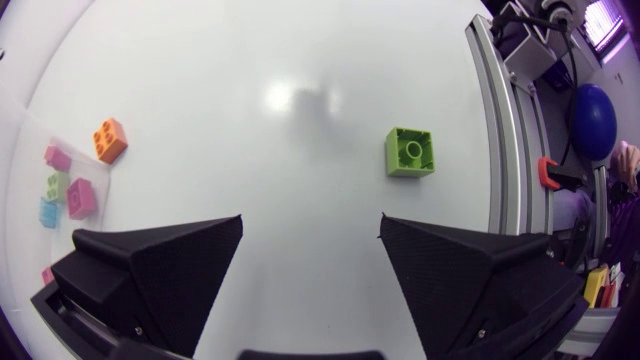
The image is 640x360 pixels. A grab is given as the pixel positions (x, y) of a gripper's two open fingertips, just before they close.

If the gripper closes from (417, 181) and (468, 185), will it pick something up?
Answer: No

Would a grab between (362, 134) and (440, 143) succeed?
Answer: Yes

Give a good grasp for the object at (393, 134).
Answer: [[375, 199], [426, 119]]

